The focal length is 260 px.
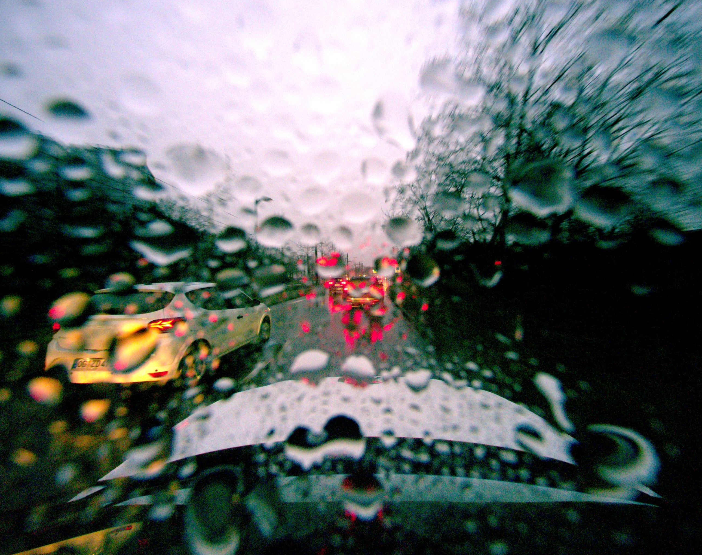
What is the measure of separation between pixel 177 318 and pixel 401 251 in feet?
170

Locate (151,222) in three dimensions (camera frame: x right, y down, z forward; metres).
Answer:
(-15.60, -4.24, 21.03)

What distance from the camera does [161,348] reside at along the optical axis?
126 inches

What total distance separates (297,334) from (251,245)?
122 ft

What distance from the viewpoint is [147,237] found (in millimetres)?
33080

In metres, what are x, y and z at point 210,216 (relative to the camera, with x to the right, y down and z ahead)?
(-5.93, -2.57, 11.36)

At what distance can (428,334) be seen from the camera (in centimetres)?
659

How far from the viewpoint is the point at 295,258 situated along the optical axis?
202 feet

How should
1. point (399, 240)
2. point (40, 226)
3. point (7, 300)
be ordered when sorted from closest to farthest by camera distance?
point (7, 300)
point (40, 226)
point (399, 240)

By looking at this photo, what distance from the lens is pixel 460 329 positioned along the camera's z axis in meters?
6.71

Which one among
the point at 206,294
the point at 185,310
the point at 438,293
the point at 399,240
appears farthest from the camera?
the point at 399,240

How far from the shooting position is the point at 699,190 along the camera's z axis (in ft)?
19.6

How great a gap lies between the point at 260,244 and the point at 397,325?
36360 mm

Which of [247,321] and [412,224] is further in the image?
[412,224]

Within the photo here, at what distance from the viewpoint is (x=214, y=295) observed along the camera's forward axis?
4239 millimetres

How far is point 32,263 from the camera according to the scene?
1098 inches

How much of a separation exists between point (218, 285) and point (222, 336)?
906 millimetres

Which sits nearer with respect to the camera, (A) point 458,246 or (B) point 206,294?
(B) point 206,294

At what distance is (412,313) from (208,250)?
878 cm

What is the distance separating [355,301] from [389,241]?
4413 centimetres

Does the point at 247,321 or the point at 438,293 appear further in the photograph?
the point at 438,293

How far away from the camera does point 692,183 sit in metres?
6.24

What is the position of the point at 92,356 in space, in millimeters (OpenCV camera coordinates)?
(-2658, 802, 2786)
